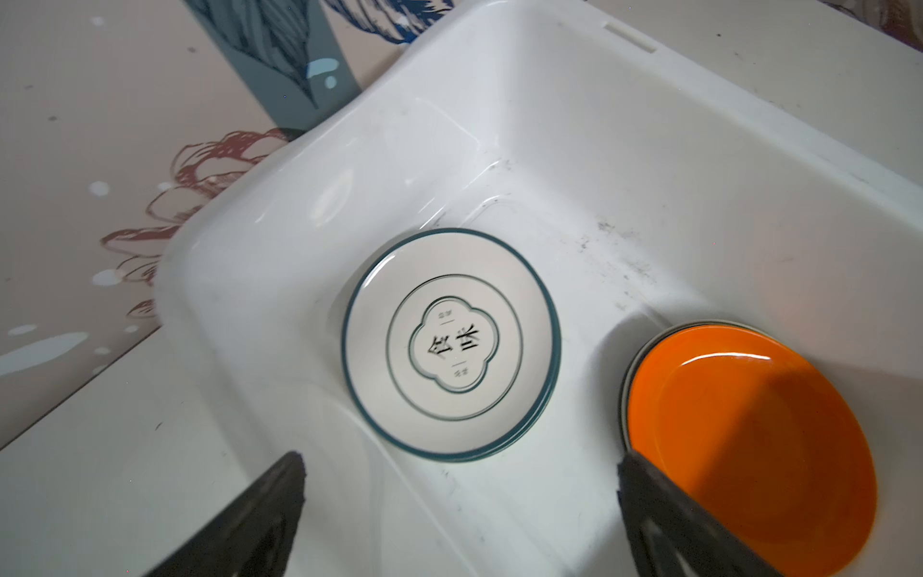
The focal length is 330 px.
Query: How far to go forward till I'm level with the orange plate at <749, 439>, in m? Tell me briefly.
Result: Still 0.108 m.
Query: Is the orange plate at <749, 439> left or right of the gripper, and by how much, in m? Tell me briefly.
Result: 0.226 m right.
